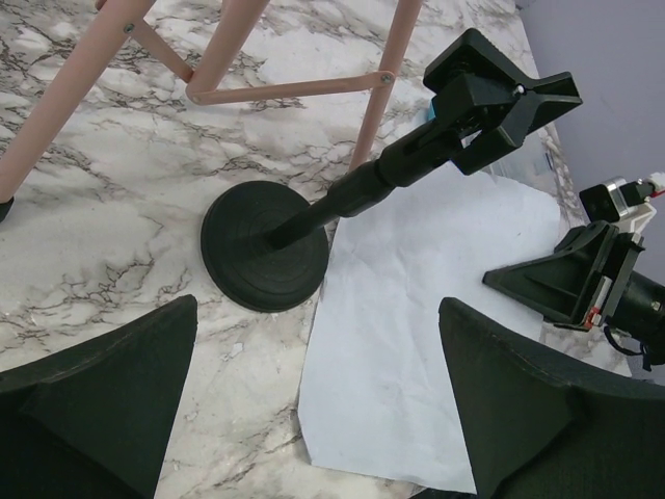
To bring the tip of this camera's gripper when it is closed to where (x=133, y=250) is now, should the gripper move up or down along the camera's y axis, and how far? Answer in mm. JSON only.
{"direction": "up", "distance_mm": 22}

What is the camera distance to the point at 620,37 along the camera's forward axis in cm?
69.2

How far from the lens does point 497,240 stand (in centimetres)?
39.4

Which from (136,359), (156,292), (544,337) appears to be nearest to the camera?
(136,359)

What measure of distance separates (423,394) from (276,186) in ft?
0.785

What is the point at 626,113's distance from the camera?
2.249 feet

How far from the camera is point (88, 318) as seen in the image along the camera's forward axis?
0.839 feet

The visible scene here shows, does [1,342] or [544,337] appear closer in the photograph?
[1,342]

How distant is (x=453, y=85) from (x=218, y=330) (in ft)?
0.755

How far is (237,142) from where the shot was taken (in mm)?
351

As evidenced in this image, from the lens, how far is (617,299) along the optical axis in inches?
13.77

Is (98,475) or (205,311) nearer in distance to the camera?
(98,475)

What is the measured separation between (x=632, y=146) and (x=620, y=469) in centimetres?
79.9

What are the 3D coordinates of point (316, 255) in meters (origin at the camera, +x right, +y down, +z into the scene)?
(-0.017, 0.000, 0.348)

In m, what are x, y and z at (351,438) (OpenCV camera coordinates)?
(0.013, 0.153, 0.339)

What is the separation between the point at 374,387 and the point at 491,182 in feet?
0.750

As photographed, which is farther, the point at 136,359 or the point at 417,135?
the point at 417,135

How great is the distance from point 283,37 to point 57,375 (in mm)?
417

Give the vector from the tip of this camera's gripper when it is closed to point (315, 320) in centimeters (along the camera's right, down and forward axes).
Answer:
(-1.1, 3.8, 20.1)

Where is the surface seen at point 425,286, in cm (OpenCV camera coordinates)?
(8.8, 3.1, 40.1)

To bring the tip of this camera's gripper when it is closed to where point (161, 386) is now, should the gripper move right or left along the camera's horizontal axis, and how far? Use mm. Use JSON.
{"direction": "left", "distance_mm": 44}

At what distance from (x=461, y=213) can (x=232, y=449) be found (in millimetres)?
290

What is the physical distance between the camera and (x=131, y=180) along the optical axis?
29.3 cm

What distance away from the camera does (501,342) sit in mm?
98

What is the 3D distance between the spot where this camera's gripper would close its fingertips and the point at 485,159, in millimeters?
87

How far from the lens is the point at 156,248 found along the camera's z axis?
0.952 feet

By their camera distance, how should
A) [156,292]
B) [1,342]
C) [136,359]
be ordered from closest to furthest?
[136,359]
[1,342]
[156,292]
